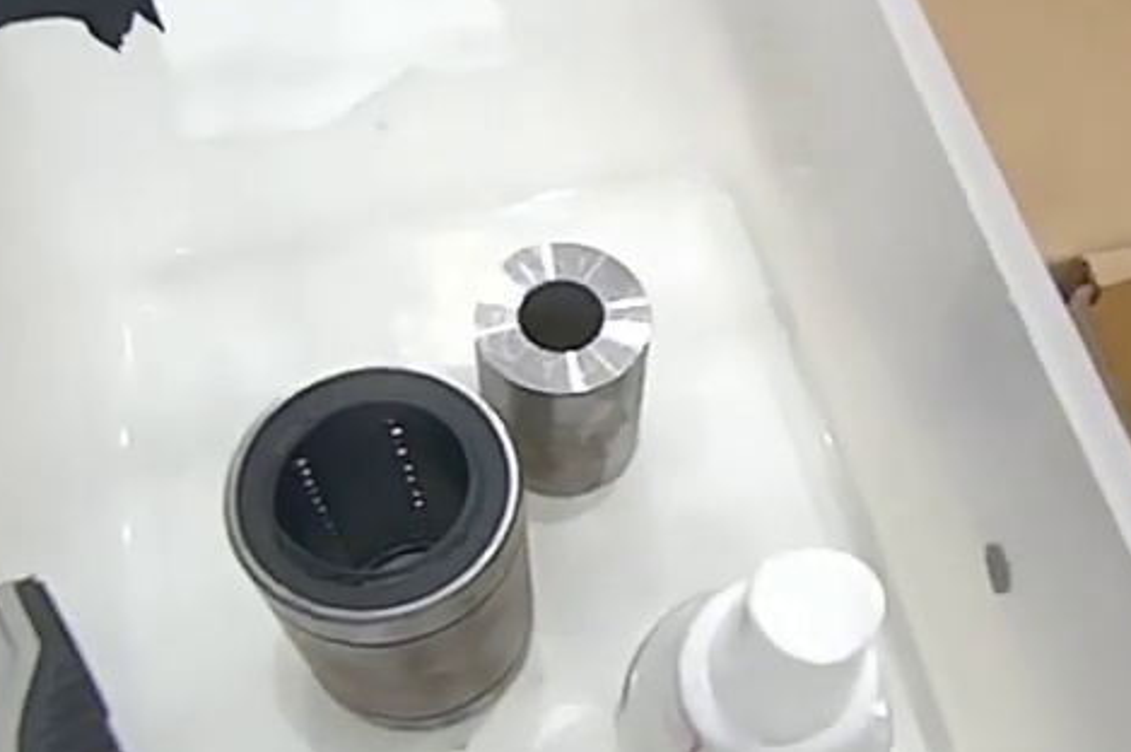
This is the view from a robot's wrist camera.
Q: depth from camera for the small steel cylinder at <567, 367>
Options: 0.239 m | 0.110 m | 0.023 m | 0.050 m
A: 0.239 m
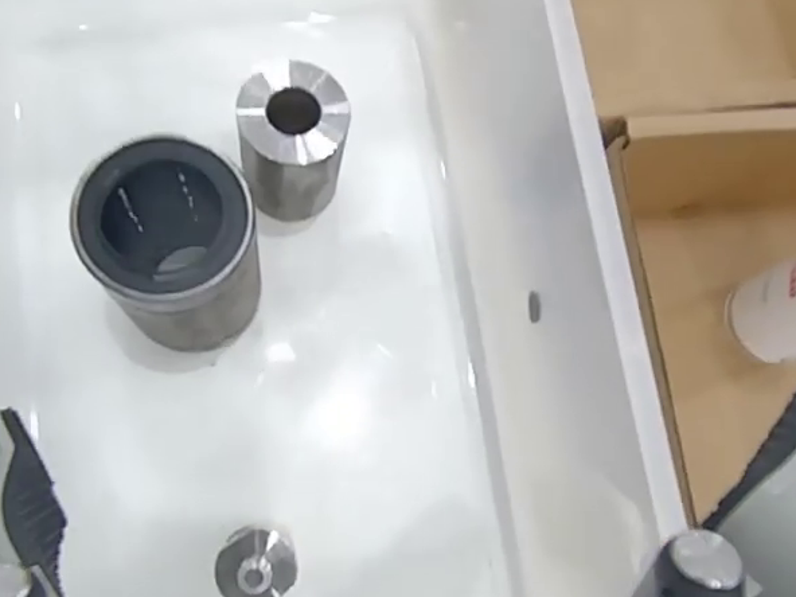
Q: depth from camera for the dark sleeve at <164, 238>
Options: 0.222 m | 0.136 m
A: 0.222 m
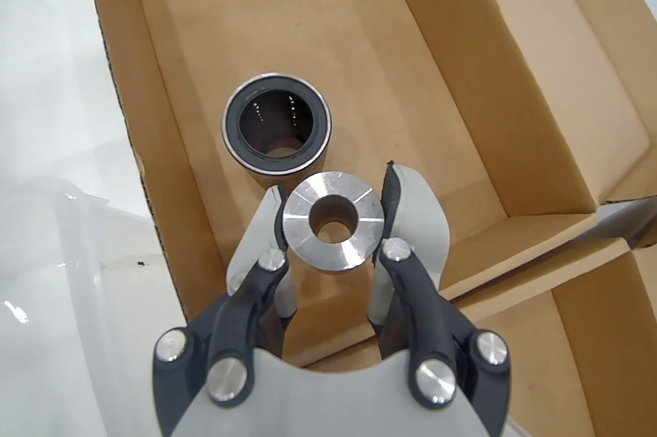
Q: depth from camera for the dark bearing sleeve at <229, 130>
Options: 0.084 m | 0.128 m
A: 0.128 m
